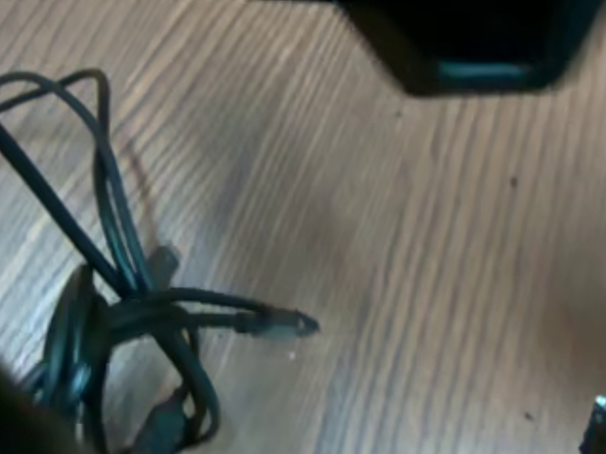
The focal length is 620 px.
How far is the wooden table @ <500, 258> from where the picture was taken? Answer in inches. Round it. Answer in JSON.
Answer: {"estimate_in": 13}
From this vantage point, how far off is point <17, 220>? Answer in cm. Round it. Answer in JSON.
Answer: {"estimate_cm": 30}
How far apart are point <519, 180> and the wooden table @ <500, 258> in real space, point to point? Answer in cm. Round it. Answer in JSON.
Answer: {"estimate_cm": 5}
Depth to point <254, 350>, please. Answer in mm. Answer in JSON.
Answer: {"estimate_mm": 296}
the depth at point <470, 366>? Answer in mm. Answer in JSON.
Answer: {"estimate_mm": 310}
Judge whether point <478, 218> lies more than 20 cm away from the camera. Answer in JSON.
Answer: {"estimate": true}
